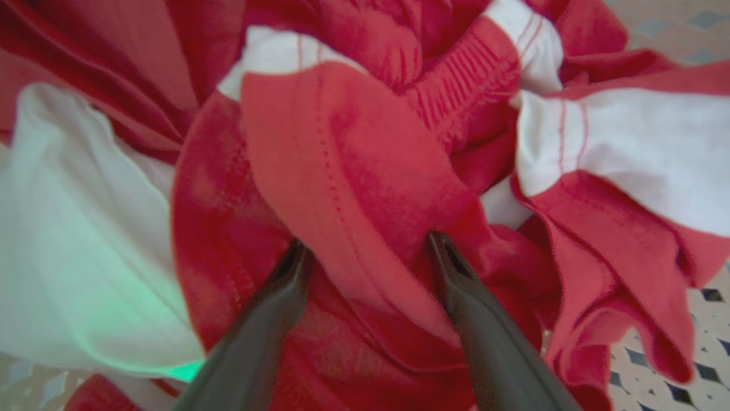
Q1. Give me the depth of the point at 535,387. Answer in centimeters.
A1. Looks like 5.5 cm.

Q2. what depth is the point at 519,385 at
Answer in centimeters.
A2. Around 5.6 cm.

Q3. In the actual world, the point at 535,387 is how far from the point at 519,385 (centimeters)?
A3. It comes to 0.3 cm.

